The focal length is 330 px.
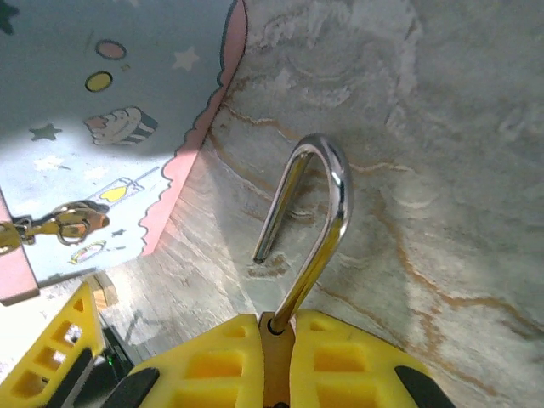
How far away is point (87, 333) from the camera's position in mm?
161

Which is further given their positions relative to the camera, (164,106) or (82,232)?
(82,232)

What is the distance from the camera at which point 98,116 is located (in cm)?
8.4

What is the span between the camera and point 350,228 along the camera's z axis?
0.073 meters

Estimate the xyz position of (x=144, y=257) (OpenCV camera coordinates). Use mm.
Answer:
(-86, 35, 222)

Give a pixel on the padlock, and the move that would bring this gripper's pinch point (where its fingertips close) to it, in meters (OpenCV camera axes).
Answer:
(338,201), offset (0.011, -0.036, -0.030)

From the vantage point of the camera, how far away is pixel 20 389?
0.459 feet

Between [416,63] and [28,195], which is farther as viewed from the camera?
[28,195]

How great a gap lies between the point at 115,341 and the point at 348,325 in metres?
0.480

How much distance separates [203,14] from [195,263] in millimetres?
107

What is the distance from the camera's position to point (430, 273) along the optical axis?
6.1 cm

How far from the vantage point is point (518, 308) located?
0.165 ft

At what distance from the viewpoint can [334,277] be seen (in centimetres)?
8.1

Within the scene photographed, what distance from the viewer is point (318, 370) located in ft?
0.234

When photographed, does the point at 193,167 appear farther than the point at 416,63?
Yes

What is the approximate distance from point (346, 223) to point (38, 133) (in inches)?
2.99

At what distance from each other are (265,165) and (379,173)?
0.119ft

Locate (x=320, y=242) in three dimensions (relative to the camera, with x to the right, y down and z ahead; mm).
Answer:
(10, 8, 69)
